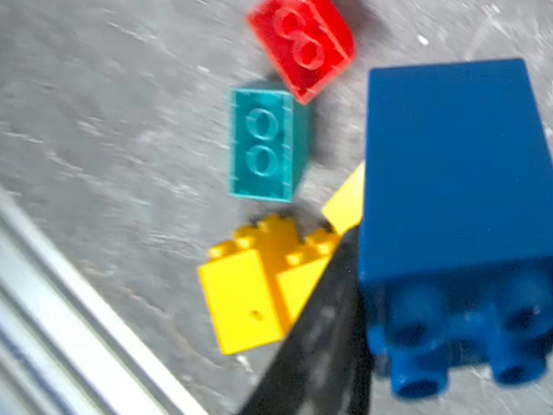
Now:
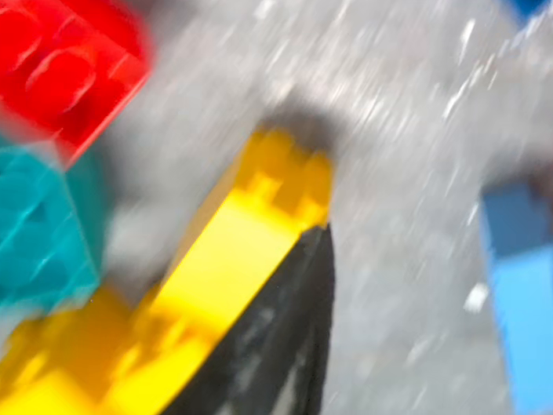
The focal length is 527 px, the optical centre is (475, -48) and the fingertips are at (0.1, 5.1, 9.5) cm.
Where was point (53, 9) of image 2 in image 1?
[312, 14]
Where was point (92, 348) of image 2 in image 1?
[276, 247]
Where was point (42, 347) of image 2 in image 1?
[251, 235]
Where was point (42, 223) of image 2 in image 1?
[273, 147]
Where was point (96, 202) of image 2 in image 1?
[303, 145]
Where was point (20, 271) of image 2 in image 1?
[255, 175]
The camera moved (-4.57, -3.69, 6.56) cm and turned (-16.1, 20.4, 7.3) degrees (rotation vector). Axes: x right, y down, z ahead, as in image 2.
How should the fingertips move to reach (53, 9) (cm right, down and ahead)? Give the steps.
In image 1: (312, 14)
Lens distortion: small
With the camera's turn undone = (312, 14) rotated by (16.1, -20.4, -7.3) degrees = (70, -101)
Disparity in y = -101 - 9 = -110 px
Pixels from centre = -101 - (-48) = -53 px
Depth = (focal length * move down - pixels from centre * move ahead) / disparity = (527 * (-3.69) - (-53) * 6.56) / (-110) = (-1944.63 - (-347.68)) / (-110) = -1596.95 / (-110) = 14.5 cm
Right of the camera ~ -11.6 cm
Down from the camera ~ 1.4 cm
Offset = (right, down, depth) - fingertips = (-11.6, 1.4, 14.5) - (0.1, 5.1, 9.5) = (-11.7, -3.7, 5.0) cm
Between the fingers? no
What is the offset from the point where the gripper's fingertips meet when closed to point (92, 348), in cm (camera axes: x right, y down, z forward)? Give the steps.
In image 1: (276, 247)
Lens distortion: small
With the camera's turn undone = (276, 247) rotated by (16.1, -20.4, -7.3) degrees = (99, 148)
Disparity in y = 148 - 348 = -200 px
Pixels from centre = 148 - (-48) = 196 px
Depth = (focal length * move down - pixels from centre * move ahead) / disparity = (527 * (-3.69) - 196 * 6.56) / (-200) = (-1944.63 - 1285.76) / (-200) = -3230.39 / (-200) = 16.2 cm
Right of the camera ~ -11.8 cm
Down from the camera ~ 11.4 cm
Offset = (right, down, depth) - fingertips = (-11.8, 11.4, 16.2) - (0.1, 5.1, 9.5) = (-11.9, 6.3, 6.7) cm
Between the fingers? no
